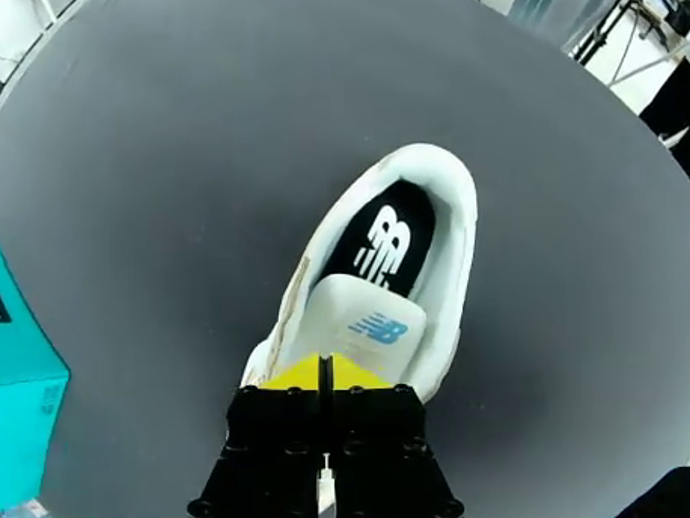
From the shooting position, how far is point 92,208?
0.257 m

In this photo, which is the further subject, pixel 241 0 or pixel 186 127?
pixel 241 0

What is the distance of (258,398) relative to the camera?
0.085m

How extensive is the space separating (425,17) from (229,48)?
0.773 ft

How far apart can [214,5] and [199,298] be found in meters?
0.380

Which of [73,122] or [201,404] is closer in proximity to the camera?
[201,404]

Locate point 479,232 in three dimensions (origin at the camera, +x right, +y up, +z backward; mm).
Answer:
(115, 21, -254)

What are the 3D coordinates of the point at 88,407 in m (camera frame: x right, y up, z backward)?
(-0.265, -0.165, -0.226)

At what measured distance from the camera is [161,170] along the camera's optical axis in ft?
0.860

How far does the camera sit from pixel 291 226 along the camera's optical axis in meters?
0.254

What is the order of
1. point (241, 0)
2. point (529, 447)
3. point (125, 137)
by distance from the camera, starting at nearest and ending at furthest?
point (529, 447) < point (125, 137) < point (241, 0)

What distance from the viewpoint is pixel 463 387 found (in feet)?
0.771

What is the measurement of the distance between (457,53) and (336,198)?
8.70 inches

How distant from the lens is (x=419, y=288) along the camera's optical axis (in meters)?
0.205

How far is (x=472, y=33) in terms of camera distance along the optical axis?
288mm

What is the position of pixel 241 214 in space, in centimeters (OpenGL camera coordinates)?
(-8.6, 3.7, -25.6)

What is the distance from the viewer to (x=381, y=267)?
206mm

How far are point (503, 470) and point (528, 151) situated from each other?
30.8 cm

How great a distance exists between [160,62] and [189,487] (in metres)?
0.470

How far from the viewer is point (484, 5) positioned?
297 millimetres

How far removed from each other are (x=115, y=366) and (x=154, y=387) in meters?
0.050

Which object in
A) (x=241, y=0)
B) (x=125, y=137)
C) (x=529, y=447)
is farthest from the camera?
(x=241, y=0)
